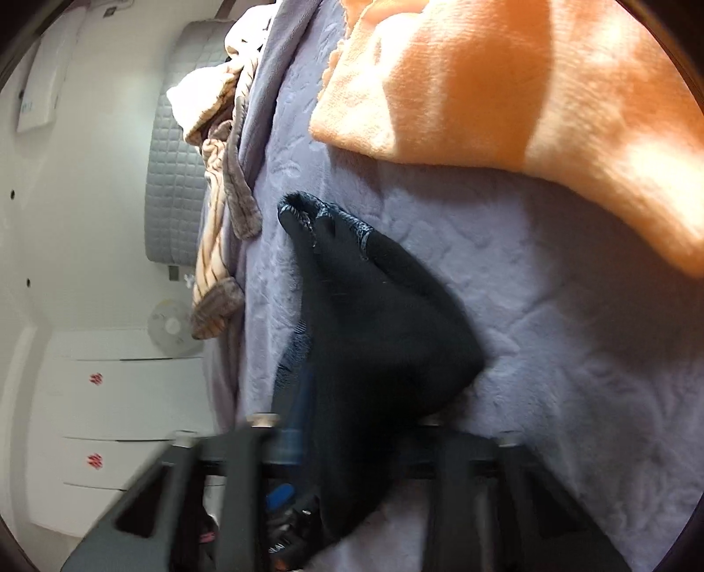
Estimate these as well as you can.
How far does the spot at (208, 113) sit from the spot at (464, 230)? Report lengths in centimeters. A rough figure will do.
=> 81 centimeters
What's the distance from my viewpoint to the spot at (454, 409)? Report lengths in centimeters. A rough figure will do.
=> 9 centimeters
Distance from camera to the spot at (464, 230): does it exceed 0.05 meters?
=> yes
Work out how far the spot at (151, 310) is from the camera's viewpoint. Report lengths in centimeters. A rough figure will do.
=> 173 centimeters
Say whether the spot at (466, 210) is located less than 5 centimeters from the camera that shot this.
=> no
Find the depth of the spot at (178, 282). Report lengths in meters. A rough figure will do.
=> 1.76 meters
